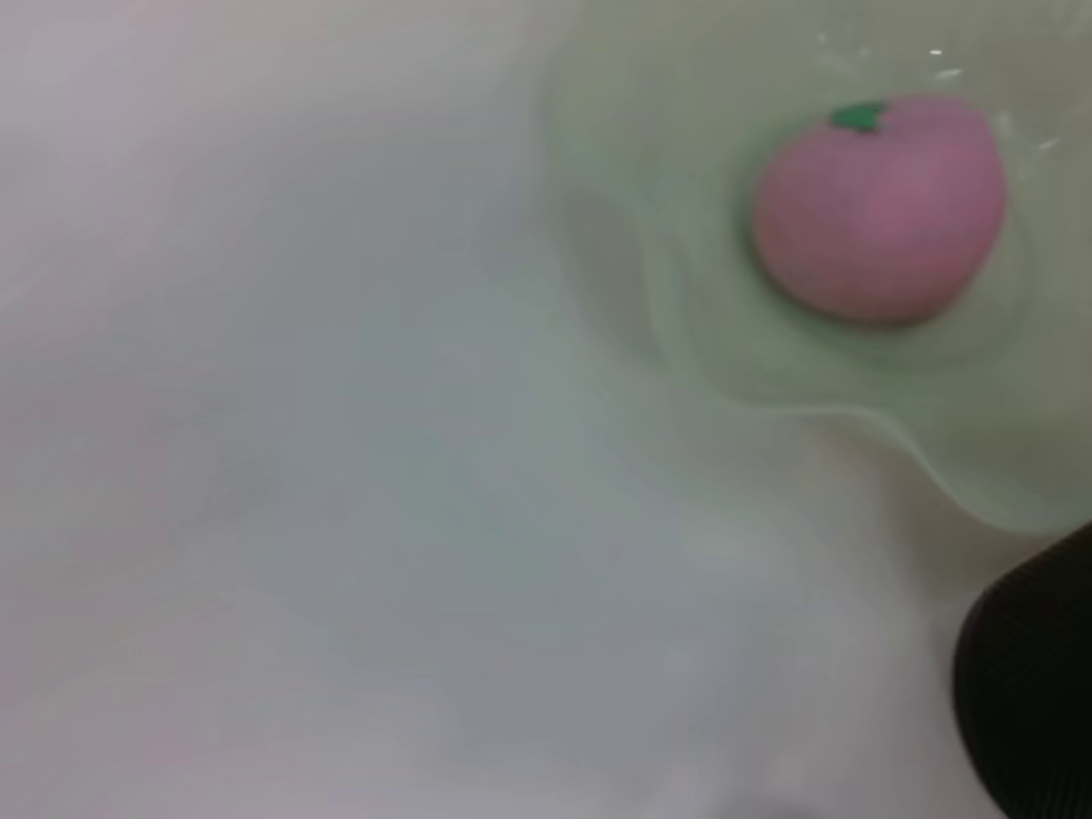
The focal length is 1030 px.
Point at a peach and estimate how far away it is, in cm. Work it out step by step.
Pixel: (879, 205)
Opposite edges: (855, 132), (916, 320)
Span in the image = sqrt((916 - 855)**2 + (320 - 132)**2) = 198 px
Physical span ~ 5.2 cm
Distance = focal length * physical span / span in the image = 1030 * 5.2 / 198 = 27.1 cm
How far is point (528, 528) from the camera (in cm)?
25.9
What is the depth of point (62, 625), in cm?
23.6
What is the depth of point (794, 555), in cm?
26.4
